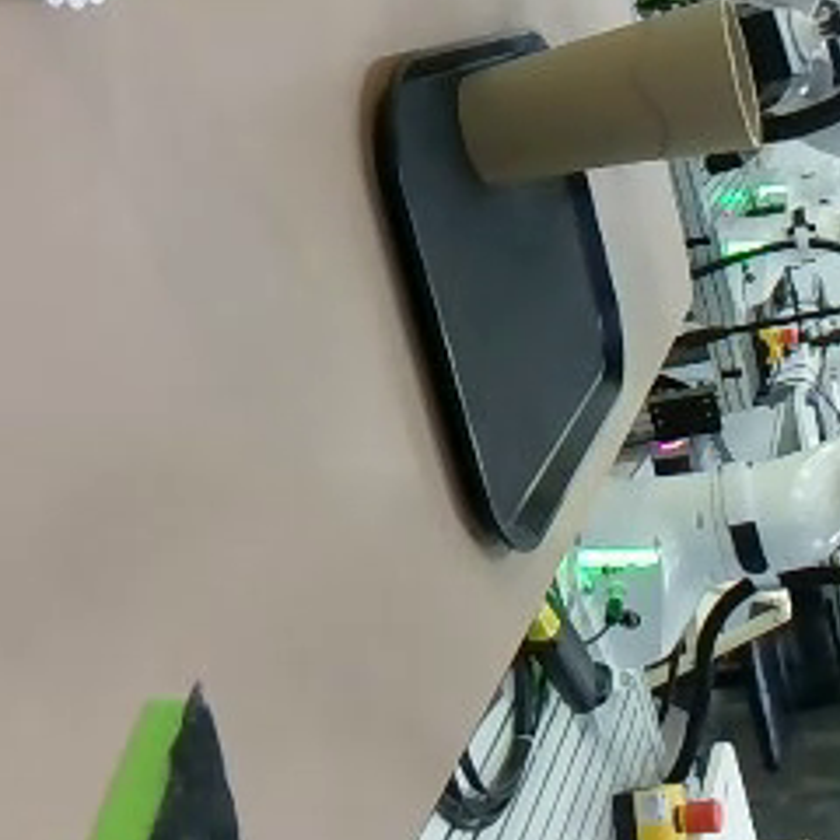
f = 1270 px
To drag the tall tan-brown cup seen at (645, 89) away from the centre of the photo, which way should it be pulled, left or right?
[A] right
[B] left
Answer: [A]
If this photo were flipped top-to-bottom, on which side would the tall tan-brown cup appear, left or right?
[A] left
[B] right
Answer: [B]
